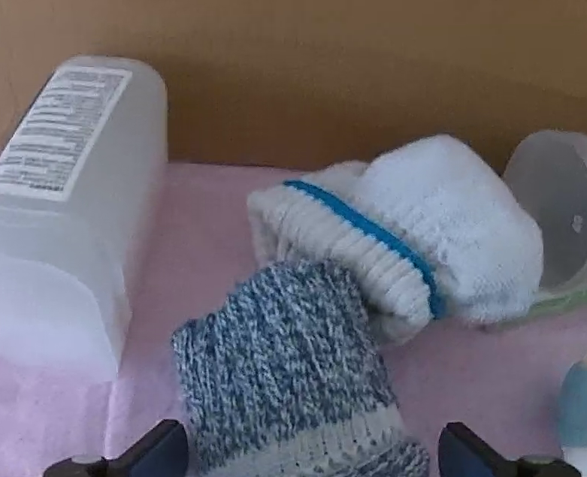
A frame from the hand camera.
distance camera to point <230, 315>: 146 millimeters
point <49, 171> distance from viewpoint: 132 millimeters
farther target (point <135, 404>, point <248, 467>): point <135, 404>
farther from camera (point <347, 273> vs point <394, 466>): point <347, 273>
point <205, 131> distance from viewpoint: 204 millimeters
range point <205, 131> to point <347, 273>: 87 millimeters
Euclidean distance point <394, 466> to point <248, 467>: 34 millimeters
